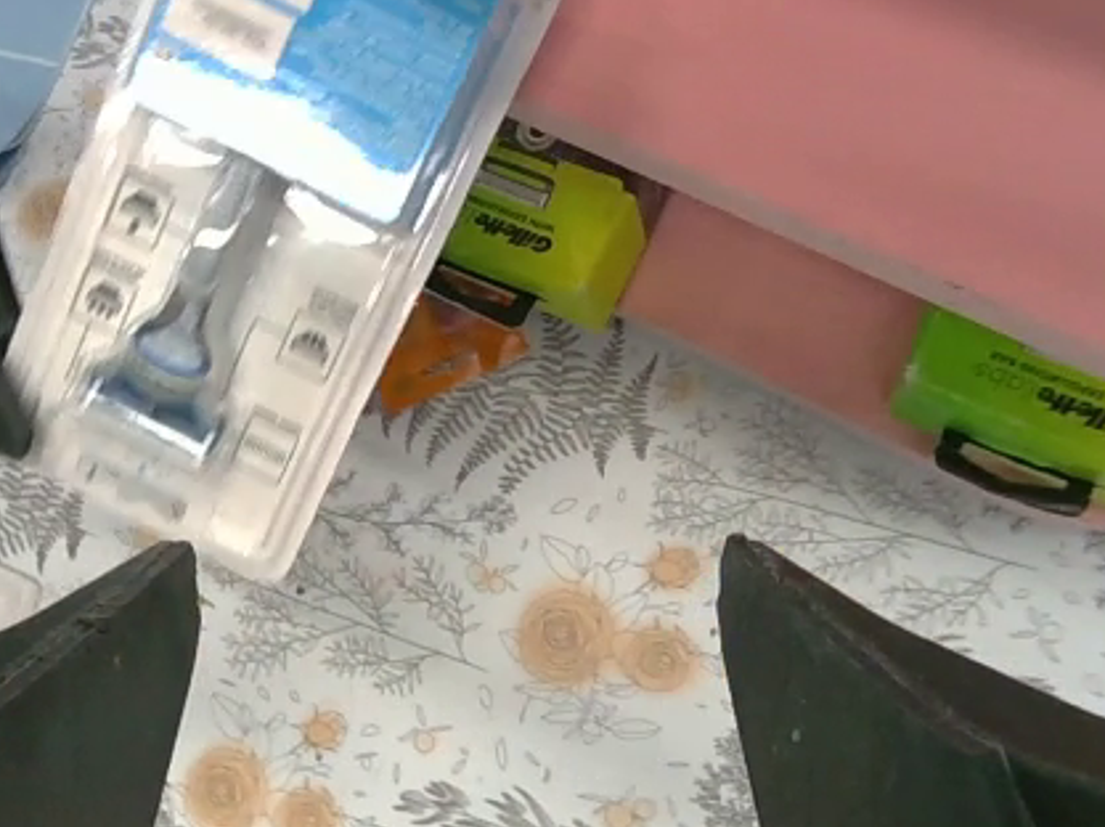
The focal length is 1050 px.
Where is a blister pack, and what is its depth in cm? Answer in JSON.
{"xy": [335, 41], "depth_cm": 25.9}
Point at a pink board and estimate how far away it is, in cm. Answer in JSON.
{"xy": [976, 35], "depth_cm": 27.3}
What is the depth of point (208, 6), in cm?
26.2
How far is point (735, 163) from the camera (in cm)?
28.2
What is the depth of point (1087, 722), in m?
0.08
